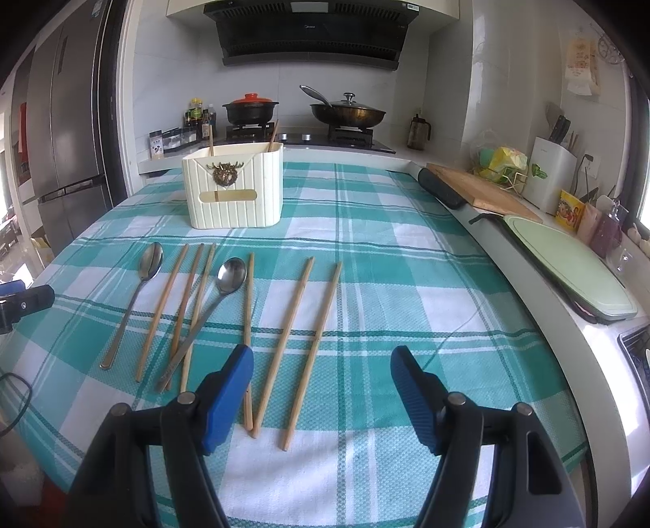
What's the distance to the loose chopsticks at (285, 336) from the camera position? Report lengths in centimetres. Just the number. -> 22.5
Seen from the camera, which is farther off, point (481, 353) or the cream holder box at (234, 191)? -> cream holder box at (234, 191)
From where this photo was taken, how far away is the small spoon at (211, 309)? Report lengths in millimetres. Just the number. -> 246
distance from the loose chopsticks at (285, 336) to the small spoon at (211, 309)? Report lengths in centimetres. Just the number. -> 8.8
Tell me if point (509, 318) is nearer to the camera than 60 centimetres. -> Yep.
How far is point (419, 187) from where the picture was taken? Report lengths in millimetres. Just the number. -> 659
